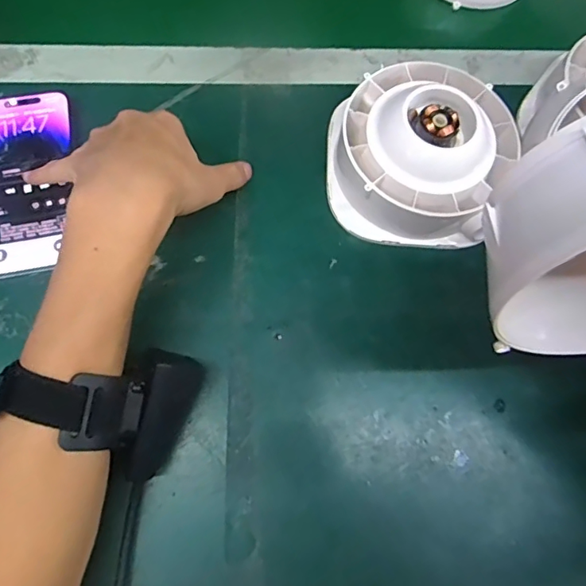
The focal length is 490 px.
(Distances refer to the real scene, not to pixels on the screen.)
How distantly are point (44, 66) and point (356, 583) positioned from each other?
44.3cm

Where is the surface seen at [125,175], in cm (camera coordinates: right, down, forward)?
(-9.0, -6.4, 25.8)

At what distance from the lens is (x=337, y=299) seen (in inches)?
14.22

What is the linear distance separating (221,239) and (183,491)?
170 millimetres

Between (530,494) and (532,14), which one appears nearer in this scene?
(530,494)

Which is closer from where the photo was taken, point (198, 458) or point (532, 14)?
point (198, 458)

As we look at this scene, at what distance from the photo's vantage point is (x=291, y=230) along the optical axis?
1.220 feet

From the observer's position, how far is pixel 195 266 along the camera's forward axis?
0.361m

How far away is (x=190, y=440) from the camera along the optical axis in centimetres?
32.9

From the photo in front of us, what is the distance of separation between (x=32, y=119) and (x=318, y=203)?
22.9cm

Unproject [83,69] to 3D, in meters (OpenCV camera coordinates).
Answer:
(-0.177, -0.189, 0.396)

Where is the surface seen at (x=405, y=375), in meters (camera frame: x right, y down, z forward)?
(0.077, 0.055, 0.352)

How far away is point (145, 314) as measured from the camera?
13.53 inches

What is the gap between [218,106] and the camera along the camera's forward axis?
1.298 ft

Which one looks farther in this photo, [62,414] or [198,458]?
[198,458]

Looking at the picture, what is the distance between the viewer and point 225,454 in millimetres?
330

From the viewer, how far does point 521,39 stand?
1.919 feet

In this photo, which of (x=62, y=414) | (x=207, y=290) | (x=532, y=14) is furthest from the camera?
(x=532, y=14)

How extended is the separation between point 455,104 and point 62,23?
2.785 feet

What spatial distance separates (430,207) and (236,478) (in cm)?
22.2

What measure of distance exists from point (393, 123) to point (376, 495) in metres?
0.247

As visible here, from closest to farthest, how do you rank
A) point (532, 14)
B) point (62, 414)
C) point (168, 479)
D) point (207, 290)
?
point (62, 414), point (168, 479), point (207, 290), point (532, 14)

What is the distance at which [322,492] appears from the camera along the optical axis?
0.332 metres
